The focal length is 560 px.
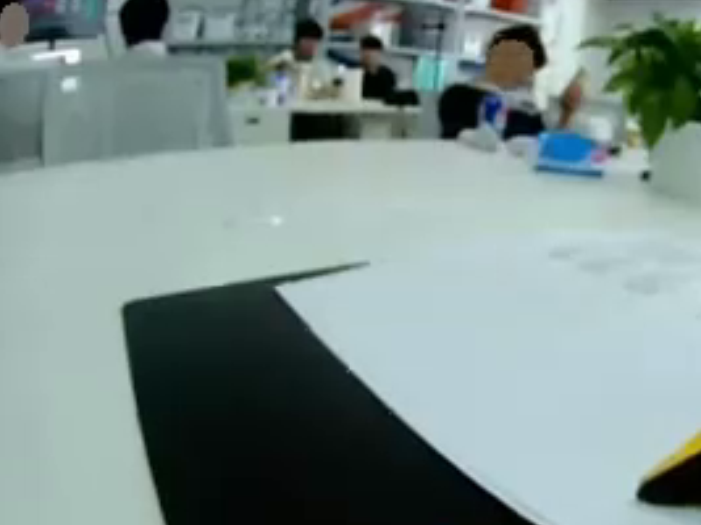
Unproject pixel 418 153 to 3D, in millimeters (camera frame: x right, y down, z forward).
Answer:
(128, -214, 1081)

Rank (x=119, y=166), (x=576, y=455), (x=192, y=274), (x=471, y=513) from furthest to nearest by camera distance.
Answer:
(x=119, y=166), (x=192, y=274), (x=576, y=455), (x=471, y=513)

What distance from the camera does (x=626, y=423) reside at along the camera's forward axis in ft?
0.67

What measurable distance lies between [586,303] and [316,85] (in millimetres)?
3463

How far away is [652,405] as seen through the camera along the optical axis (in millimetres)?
216

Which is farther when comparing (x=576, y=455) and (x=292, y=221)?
(x=292, y=221)

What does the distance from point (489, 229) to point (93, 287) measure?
35.4 centimetres

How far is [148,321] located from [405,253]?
8.19 inches

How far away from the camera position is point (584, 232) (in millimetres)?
501

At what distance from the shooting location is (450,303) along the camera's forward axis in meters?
0.34

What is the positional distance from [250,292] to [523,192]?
1.564 ft

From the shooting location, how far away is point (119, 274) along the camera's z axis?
39.6 centimetres

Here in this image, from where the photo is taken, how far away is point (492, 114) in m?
1.22

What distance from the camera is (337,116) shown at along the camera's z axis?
3671 mm

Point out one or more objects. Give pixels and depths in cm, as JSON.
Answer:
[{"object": "document", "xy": [544, 381], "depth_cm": 24.4}]

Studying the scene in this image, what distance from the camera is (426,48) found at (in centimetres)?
444.6

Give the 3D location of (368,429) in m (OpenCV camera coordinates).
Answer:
(0.005, 0.066, 0.217)

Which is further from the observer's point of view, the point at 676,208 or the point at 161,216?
the point at 676,208
